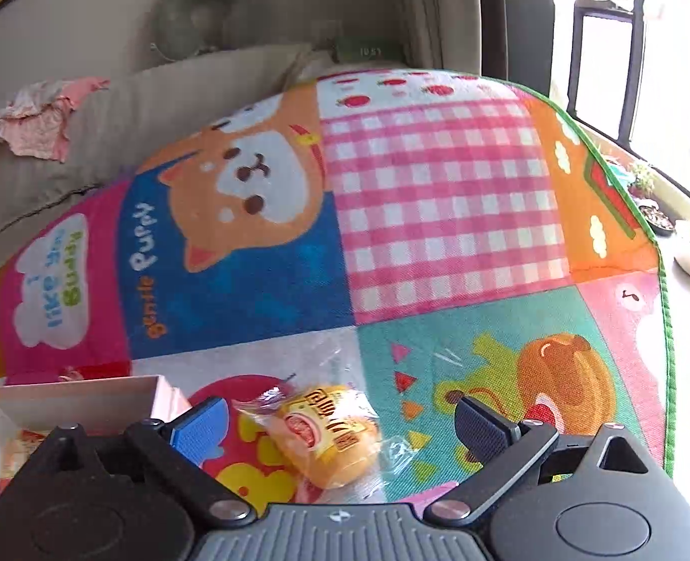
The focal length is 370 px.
- measured depth of the colourful patchwork play mat at column 436, row 197: 29.1 centimetres.
- measured depth of the point at column 211, row 155: 31.8 centimetres.
- measured depth of the point at column 71, row 193: 84.0 centimetres.
